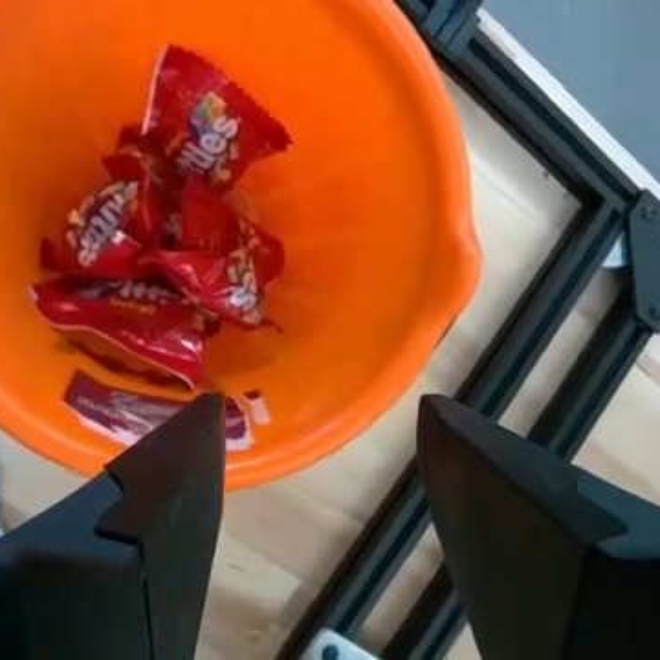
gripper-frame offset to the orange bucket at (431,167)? right 0.037 m, then up 0.036 m, then forward 0.101 m
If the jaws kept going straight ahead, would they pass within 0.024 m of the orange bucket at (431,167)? no
